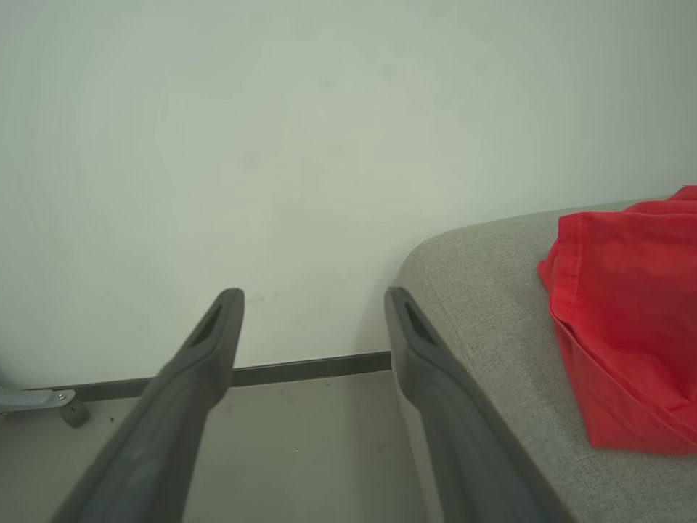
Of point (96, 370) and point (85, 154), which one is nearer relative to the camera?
point (85, 154)

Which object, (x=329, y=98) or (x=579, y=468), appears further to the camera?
(x=329, y=98)

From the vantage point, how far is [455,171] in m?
0.55

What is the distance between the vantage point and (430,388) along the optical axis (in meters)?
0.07

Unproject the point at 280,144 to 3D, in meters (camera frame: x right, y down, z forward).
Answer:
(-0.100, -0.171, 0.526)

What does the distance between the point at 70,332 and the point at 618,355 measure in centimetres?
86.5

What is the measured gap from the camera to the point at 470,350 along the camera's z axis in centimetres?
31.4

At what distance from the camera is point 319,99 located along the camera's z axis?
0.50m

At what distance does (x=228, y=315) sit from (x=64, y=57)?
585mm

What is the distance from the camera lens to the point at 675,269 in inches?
8.33

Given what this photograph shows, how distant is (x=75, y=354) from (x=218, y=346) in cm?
83.9

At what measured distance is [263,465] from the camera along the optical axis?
58.6 centimetres

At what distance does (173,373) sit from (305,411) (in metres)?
0.67

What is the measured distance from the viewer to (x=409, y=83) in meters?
0.50

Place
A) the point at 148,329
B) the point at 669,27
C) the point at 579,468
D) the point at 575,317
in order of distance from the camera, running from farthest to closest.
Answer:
1. the point at 148,329
2. the point at 669,27
3. the point at 575,317
4. the point at 579,468

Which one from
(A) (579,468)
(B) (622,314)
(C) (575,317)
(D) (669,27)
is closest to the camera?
(A) (579,468)

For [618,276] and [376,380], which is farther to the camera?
[376,380]

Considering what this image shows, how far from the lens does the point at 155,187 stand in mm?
548

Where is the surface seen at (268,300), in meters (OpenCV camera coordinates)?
(-0.149, 0.072, 0.650)

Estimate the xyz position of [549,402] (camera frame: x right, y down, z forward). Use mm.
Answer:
(139, 97, 243)

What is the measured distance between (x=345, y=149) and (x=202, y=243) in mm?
286

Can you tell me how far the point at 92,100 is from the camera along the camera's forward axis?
1.602ft

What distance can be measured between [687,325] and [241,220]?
1.761 ft
